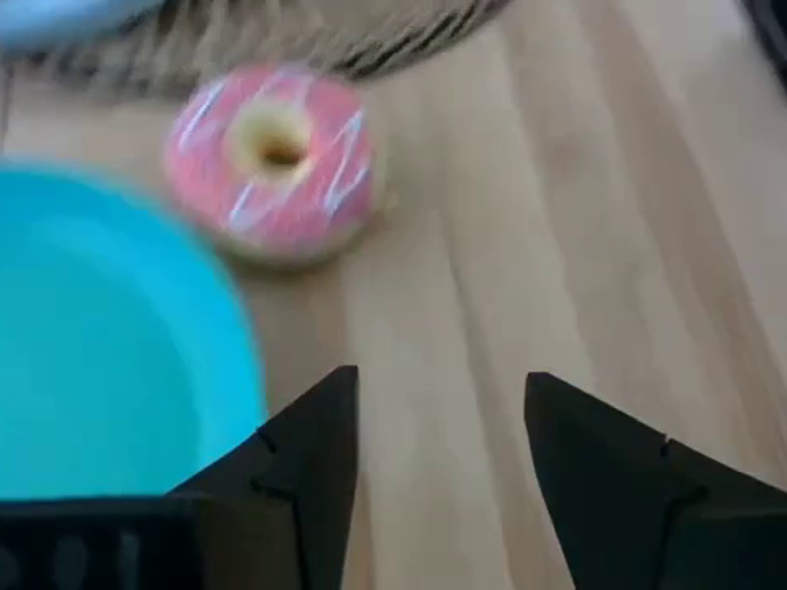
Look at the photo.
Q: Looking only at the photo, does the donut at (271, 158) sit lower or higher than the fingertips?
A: higher
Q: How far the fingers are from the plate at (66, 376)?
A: around 15.4cm
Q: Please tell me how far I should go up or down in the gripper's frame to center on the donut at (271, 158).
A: up 3.8cm
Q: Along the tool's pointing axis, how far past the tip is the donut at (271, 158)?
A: around 12.2cm
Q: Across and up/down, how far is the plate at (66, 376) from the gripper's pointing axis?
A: left 13.1cm; down 3.4cm
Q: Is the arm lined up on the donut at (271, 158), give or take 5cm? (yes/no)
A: no
